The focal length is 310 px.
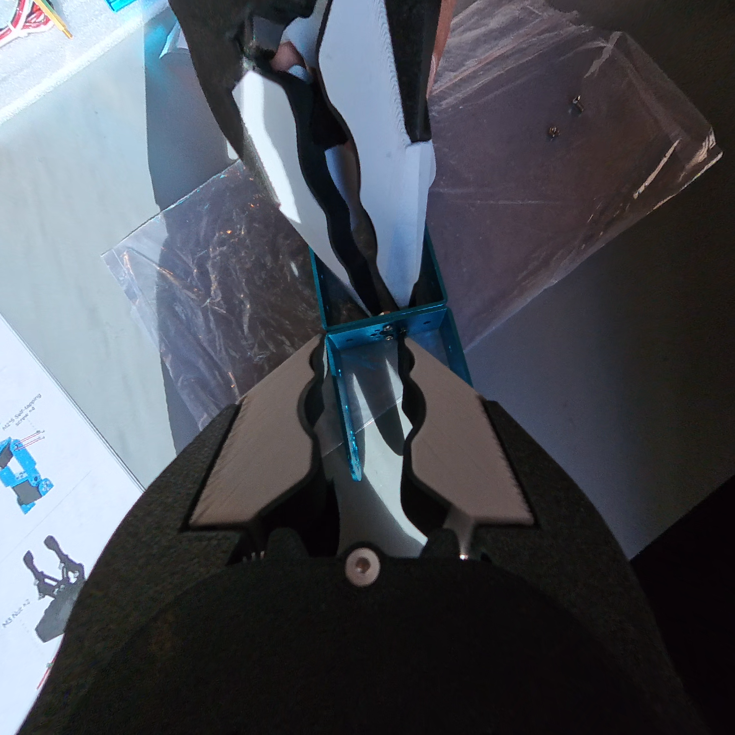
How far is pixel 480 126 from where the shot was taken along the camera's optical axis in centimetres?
17.9

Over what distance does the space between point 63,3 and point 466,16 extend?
0.976 ft

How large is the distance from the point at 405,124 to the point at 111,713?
137mm

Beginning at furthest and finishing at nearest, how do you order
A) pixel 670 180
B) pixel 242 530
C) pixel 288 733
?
1. pixel 670 180
2. pixel 242 530
3. pixel 288 733

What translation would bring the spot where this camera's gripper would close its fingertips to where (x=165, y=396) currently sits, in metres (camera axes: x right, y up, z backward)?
(-0.107, -0.030, -0.011)

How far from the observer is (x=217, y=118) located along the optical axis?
0.12m

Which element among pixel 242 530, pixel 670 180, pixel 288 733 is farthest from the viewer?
pixel 670 180

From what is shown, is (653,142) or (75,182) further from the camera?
(75,182)

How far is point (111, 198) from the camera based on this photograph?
0.20 metres

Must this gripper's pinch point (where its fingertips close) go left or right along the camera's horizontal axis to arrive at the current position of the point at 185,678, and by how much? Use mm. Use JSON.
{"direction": "left", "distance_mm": 24}

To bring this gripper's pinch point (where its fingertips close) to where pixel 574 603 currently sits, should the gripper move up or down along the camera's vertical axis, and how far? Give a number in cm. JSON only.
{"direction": "down", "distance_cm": 5.3}

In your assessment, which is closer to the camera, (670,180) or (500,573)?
(500,573)

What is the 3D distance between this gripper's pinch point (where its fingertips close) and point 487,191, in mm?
108

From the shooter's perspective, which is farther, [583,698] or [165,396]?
[165,396]

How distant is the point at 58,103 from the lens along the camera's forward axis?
0.22 m

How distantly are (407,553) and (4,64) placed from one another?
421 millimetres

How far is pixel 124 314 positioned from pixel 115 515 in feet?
0.35

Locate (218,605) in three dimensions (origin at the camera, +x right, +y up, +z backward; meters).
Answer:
(-0.023, -0.036, -0.047)

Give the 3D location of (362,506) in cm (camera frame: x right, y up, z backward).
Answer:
(-0.2, -6.4, -14.3)

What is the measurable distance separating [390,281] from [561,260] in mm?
96

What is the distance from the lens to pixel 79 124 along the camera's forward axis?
0.692ft

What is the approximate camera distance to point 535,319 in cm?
15.3

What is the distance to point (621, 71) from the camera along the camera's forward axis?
17.8 centimetres

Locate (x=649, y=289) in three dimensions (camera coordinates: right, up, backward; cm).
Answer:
(13.7, 3.8, -15.0)

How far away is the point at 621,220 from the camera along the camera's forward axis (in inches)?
6.27

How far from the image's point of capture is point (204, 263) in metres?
0.18

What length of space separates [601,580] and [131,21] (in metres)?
0.40
